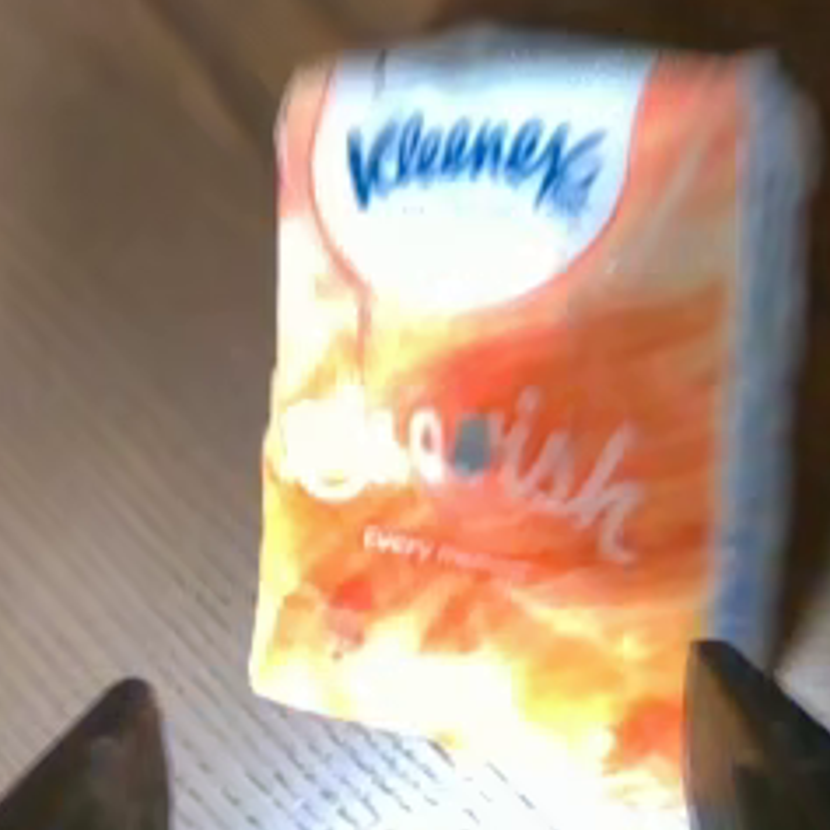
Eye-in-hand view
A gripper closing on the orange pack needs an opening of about 6 centimetres.
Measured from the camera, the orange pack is 11 centimetres away.
